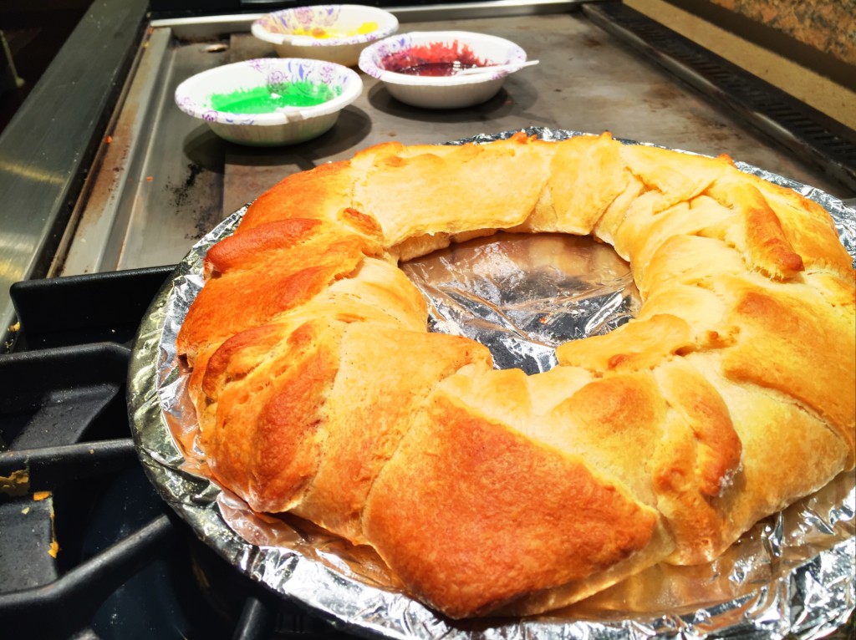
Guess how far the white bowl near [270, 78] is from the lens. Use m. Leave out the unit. 0.762
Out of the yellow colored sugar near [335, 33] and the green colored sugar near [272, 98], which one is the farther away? yellow colored sugar
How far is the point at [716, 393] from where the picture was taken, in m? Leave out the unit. 0.436
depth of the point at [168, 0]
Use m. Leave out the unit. 0.931
